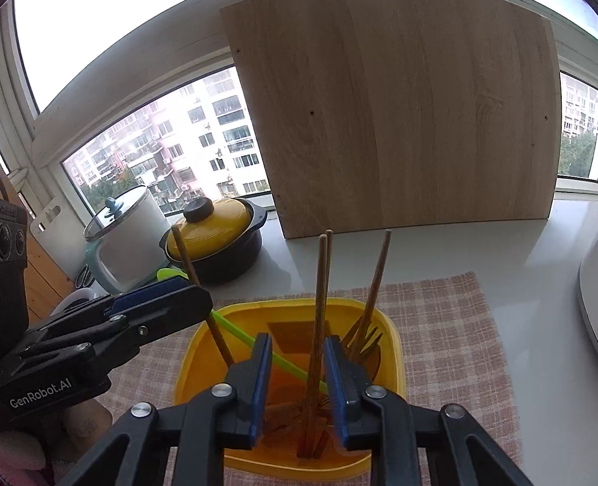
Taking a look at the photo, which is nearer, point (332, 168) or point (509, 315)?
point (509, 315)

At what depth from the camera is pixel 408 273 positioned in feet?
1.164

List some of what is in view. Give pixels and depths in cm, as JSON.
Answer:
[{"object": "checked cloth", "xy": [455, 342], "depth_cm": 25.6}, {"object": "wooden board", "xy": [399, 114], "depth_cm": 33.0}, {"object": "wooden fork", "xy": [370, 346], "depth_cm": 17.5}]

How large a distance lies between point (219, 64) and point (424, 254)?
0.457 metres

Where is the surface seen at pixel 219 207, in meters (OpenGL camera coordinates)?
(-0.126, 0.058, -0.410)

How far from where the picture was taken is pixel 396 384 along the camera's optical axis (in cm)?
12.2

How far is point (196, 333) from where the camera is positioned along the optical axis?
181 millimetres

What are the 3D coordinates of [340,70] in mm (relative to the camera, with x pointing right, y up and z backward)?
(58, 239, -307)

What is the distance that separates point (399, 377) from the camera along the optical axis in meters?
0.124

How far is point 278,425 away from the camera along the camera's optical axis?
0.219 m

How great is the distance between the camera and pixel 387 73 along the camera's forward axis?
11.78 inches

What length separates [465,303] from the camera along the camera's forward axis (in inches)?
11.45

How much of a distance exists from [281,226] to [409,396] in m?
0.333

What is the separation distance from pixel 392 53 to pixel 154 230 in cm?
50.3

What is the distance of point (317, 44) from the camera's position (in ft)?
0.944

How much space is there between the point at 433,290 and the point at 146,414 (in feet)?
1.140

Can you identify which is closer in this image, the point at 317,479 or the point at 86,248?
the point at 317,479

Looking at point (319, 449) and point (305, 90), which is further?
point (305, 90)
